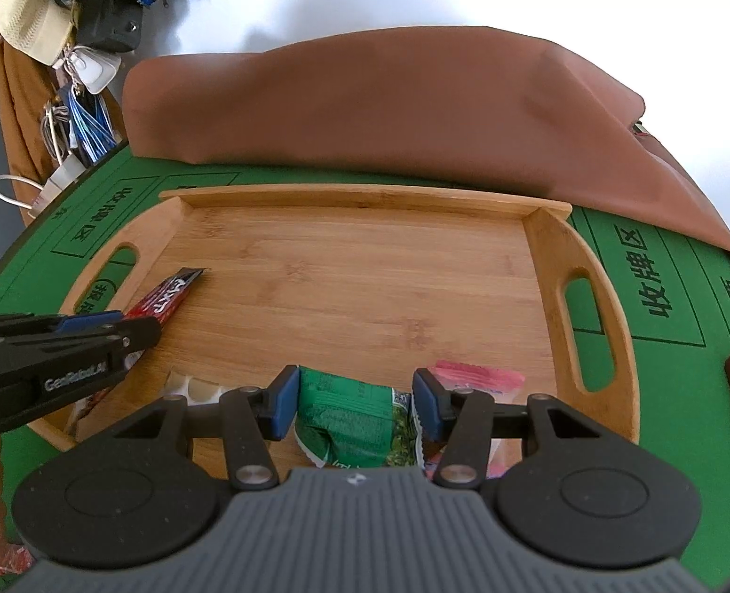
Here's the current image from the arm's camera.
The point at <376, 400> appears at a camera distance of 4.8 in.
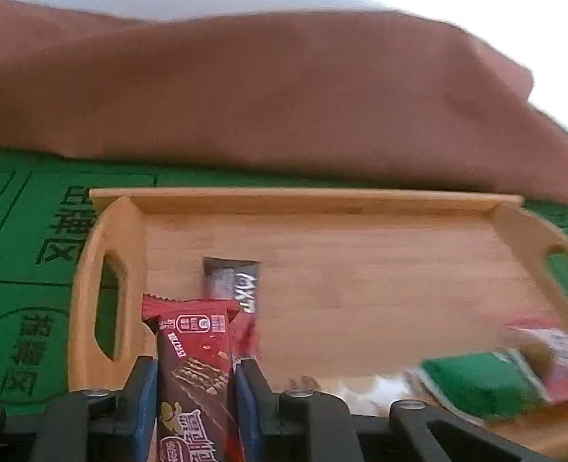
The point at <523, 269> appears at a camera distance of 15.9 in.
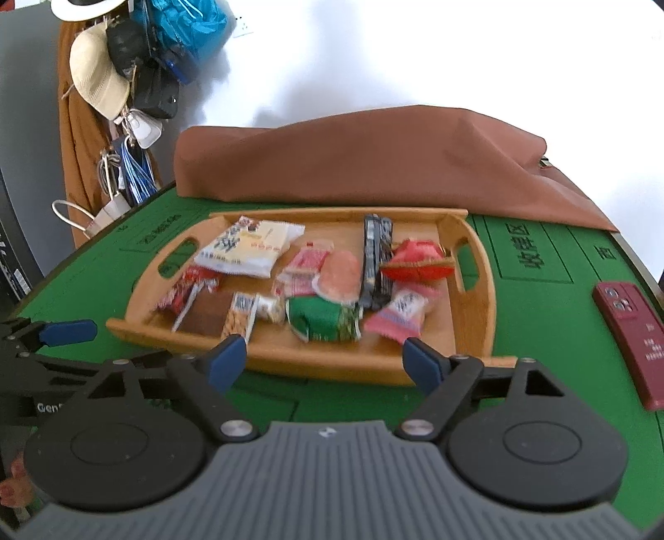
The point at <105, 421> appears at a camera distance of 1.9 in.
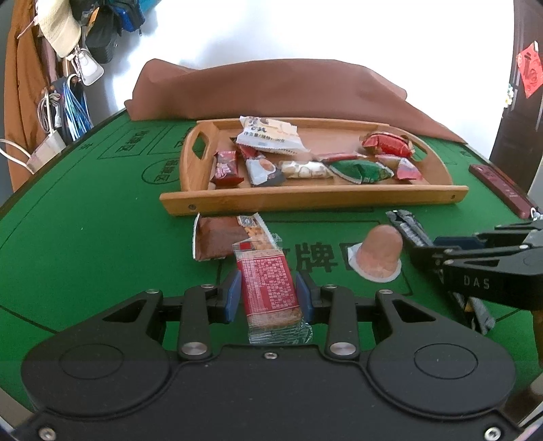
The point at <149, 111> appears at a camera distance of 21.7 in.
